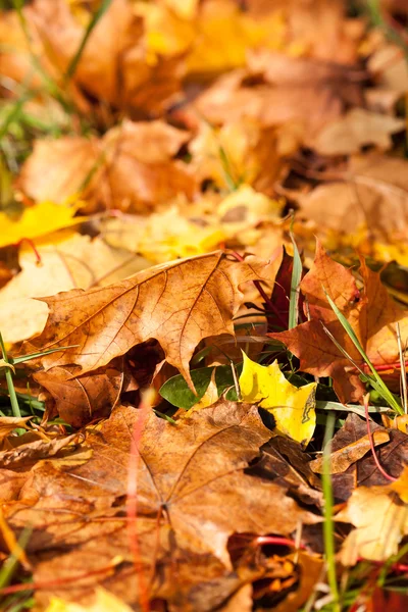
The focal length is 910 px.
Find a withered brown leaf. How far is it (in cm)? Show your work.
Pixel: (166, 499)
Edge pixels: (10, 523), (279, 487)
Apparent span = sqrt((279 - 10)**2 + (523 - 487)**2) = 271 px
Physical span ~ 12.1 cm
Depth = focal length * physical span / apparent span = 910 * 12.1 / 271 = 40.6 cm
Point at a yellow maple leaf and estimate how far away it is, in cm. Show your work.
Pixel: (281, 399)
Edge pixels: (243, 355), (313, 430)
Apparent span = sqrt((313 - 243)**2 + (430 - 355)**2) = 103 px
Physical span ~ 5.1 cm
Depth = focal length * physical span / apparent span = 910 * 5.1 / 103 = 45.1 cm
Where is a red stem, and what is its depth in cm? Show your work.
Pixel: (372, 444)
Edge pixels: (364, 396), (388, 479)
Apparent span = sqrt((388 - 364)**2 + (479 - 396)**2) = 86 px
Physical span ~ 4.0 cm
Depth = focal length * physical span / apparent span = 910 * 4.0 / 86 = 42.3 cm
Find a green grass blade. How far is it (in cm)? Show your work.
Pixel: (365, 357)
Edge pixels: (323, 287), (399, 413)
Apparent span = sqrt((399 - 323)**2 + (413 - 287)**2) = 147 px
Physical span ~ 7.3 cm
Depth = focal length * physical span / apparent span = 910 * 7.3 / 147 = 45.2 cm
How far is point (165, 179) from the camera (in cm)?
68.2
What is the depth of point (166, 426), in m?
0.439
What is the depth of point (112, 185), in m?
0.670
